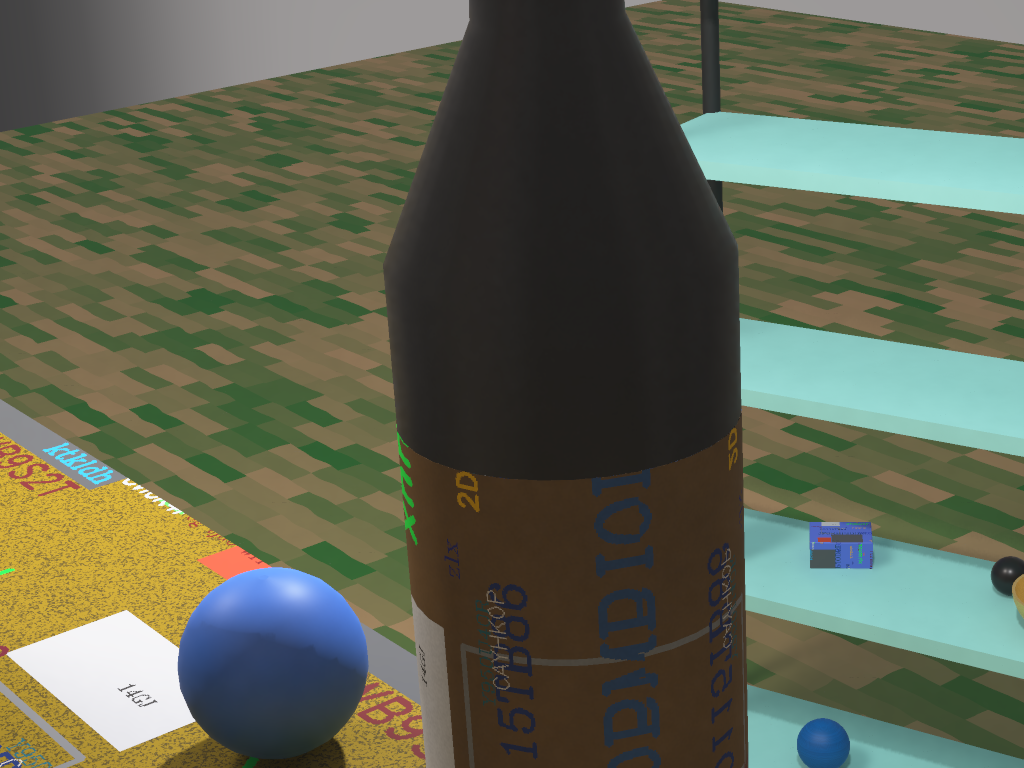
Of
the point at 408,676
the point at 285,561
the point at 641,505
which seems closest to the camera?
the point at 641,505

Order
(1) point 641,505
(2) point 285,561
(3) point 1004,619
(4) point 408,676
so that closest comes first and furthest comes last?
(1) point 641,505 → (4) point 408,676 → (3) point 1004,619 → (2) point 285,561

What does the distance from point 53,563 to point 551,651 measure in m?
0.364

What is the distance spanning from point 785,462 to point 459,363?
8.396ft

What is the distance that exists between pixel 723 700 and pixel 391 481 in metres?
2.517

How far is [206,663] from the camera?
1.830ft

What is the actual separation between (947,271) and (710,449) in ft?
11.231

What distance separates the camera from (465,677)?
0.419 m

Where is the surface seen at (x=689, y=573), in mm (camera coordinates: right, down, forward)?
(37, 40, 408)

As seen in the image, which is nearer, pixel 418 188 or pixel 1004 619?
pixel 418 188

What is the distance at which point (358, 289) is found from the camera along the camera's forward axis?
3.841m

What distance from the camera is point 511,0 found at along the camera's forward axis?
38.1 cm

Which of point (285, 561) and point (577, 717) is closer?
point (577, 717)

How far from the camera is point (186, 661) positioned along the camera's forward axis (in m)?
0.565

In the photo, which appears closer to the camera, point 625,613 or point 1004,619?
point 625,613

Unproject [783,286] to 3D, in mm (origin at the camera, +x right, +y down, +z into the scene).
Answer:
(518, -186, 3699)

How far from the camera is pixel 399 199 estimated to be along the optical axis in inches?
175.72

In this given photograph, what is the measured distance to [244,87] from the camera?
5.766 m

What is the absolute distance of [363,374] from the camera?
3.381 meters

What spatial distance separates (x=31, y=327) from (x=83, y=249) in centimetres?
52.4

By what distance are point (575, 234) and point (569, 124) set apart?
0.022 m

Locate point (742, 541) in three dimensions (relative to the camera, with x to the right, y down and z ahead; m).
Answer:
(0.051, 0.035, 0.428)

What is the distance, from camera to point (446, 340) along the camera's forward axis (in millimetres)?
390
